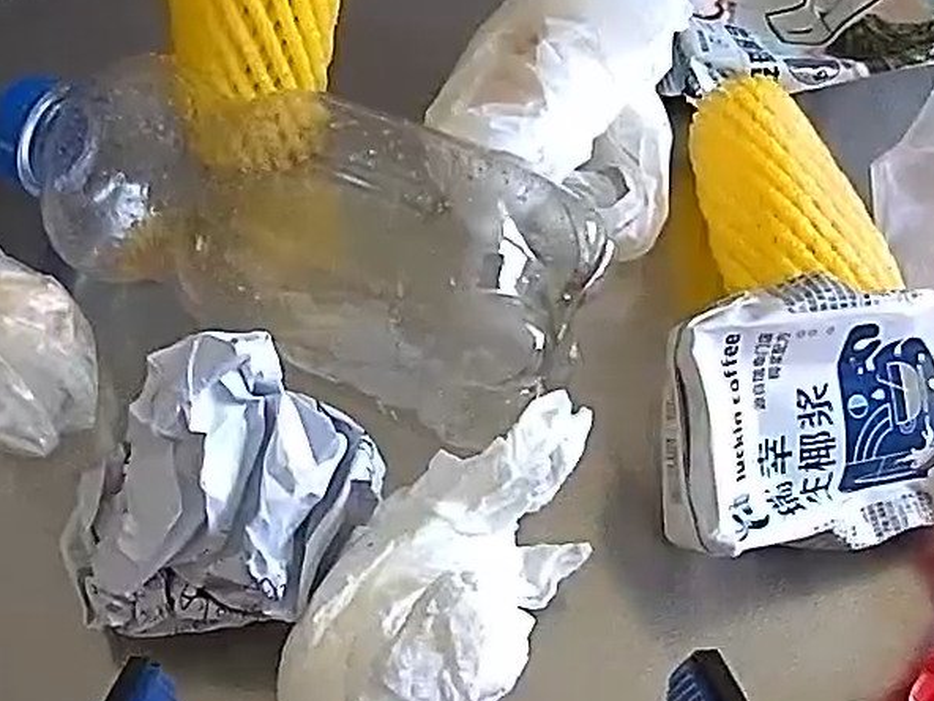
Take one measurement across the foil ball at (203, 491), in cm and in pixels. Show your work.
Real size: about 4.4 cm
Edges: (119, 449), (337, 559)
Size in the image = sqrt((337 - 119)^2 + (559 - 449)^2) = 244 px
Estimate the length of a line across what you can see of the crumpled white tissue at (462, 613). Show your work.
Real size: about 3.6 cm
Edges: (346, 549), (528, 650)
Size in the image = sqrt((528 - 346)^2 + (650 - 549)^2) = 208 px
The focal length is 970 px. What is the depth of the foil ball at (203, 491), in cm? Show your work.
Depth = focal length * real size / size in the image = 970 * 4.4 / 244 = 17.5 cm
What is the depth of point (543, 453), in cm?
17.0
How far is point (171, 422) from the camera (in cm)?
16.2
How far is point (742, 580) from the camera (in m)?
0.21
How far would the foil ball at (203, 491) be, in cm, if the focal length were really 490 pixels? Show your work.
Depth = focal length * real size / size in the image = 490 * 4.4 / 244 = 8.8 cm
